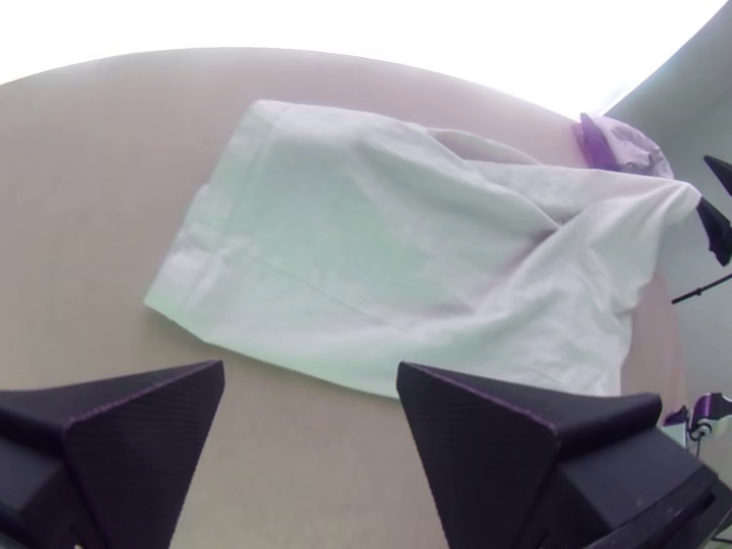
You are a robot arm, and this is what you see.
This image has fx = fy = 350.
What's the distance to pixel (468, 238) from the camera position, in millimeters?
300 millimeters.
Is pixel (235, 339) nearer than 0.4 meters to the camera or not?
Yep.
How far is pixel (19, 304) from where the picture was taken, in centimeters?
13.9 centimeters.
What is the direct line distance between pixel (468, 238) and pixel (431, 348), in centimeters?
10.8 centimeters.
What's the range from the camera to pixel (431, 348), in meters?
0.248 meters.
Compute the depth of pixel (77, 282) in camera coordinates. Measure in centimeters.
16.3 centimeters.
